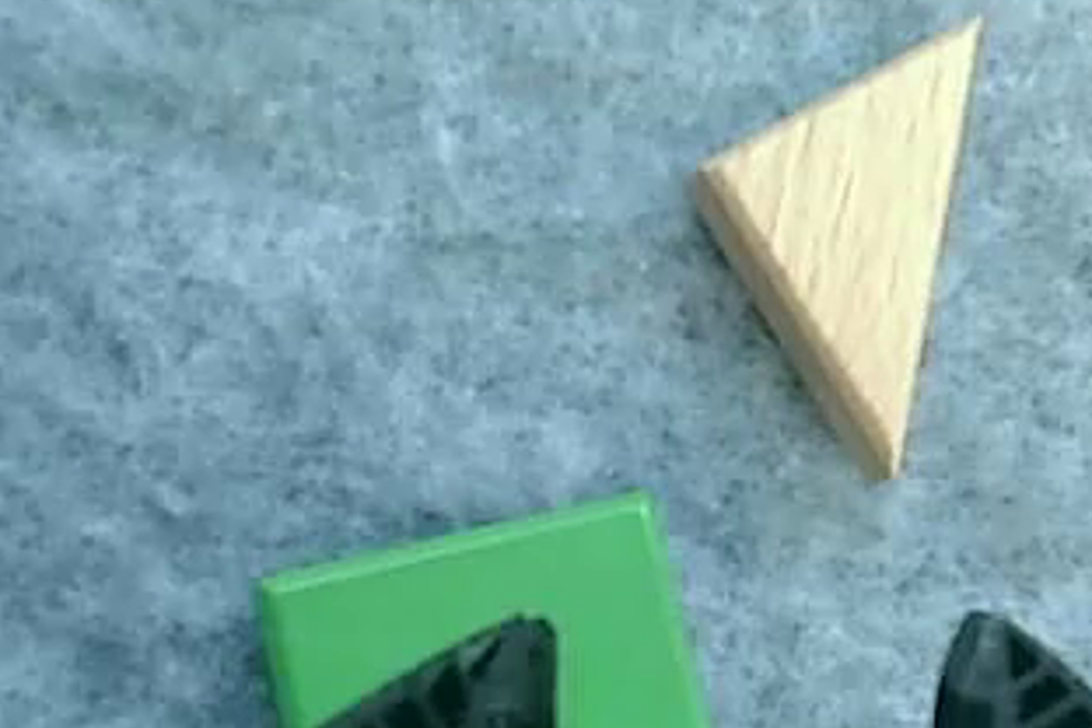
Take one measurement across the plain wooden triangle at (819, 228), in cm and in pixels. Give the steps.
Physical size ≈ 2.3 cm
Edges: (702, 207), (940, 251)
Size in pixels = √((940 - 702)² + (251 - 207)²) = 242 px
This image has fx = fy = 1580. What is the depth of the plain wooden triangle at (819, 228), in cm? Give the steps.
Depth = focal length · physical size / size in pixels = 1580 · 2.3 / 242 = 15.0 cm
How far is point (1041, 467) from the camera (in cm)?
15.9
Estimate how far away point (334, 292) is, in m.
0.15
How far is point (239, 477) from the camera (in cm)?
14.2
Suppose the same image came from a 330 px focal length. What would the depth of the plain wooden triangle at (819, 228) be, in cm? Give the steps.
Depth = focal length · physical size / size in pixels = 330 · 2.3 / 242 = 3.1 cm
